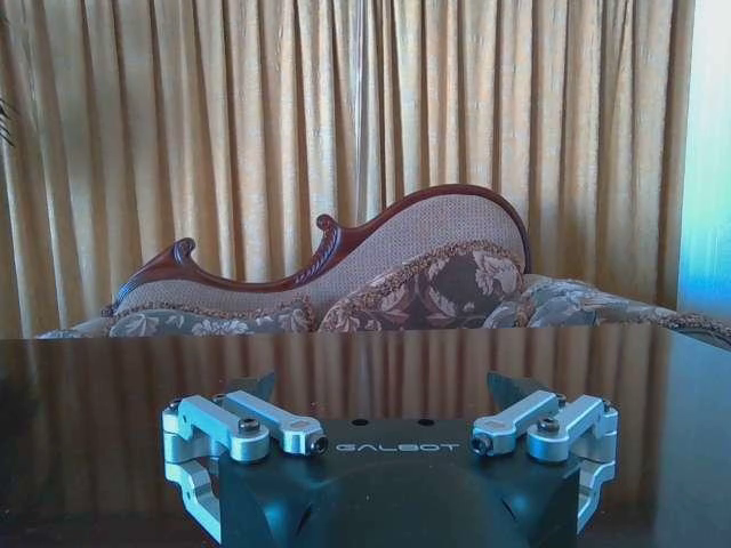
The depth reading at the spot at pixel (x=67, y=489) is 0.26 m.
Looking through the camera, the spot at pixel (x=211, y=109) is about 2.20 m away.
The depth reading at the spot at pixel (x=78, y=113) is 2.19 m.
